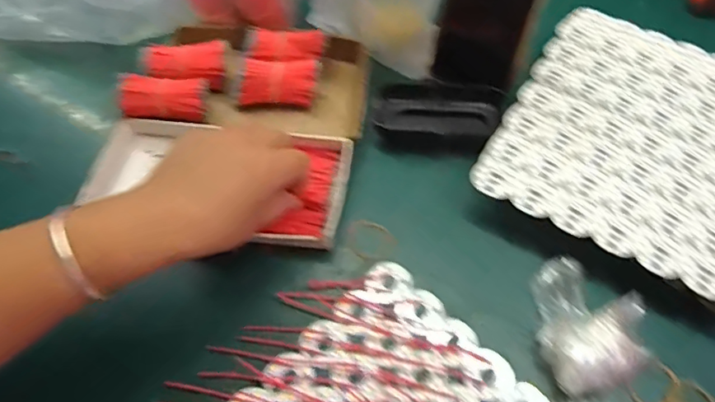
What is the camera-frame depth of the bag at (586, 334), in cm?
35.8
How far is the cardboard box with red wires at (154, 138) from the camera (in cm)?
44.0
